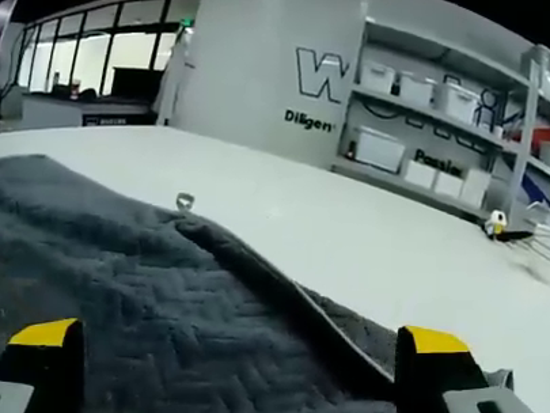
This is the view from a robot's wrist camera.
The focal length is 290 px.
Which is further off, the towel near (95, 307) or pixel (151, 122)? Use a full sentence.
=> Between the towel near (95, 307) and pixel (151, 122), the object deeper in the scene is pixel (151, 122).
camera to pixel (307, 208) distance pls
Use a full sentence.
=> From the viewpoint of this photo, pixel (307, 208) is 0.52 m away.
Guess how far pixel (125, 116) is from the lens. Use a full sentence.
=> Seen from the camera, pixel (125, 116) lies at a depth of 2.34 m.
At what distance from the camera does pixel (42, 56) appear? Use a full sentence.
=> Looking through the camera, pixel (42, 56) is about 4.06 m away.
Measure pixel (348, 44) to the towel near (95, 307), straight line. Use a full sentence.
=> As the crow flies, pixel (348, 44) to the towel near (95, 307) is 2.85 m.
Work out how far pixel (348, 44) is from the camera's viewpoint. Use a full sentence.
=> The estimated depth of pixel (348, 44) from the camera is 2.36 m.
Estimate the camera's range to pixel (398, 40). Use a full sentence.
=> Relative to the camera, pixel (398, 40) sits at a depth of 1.94 m.
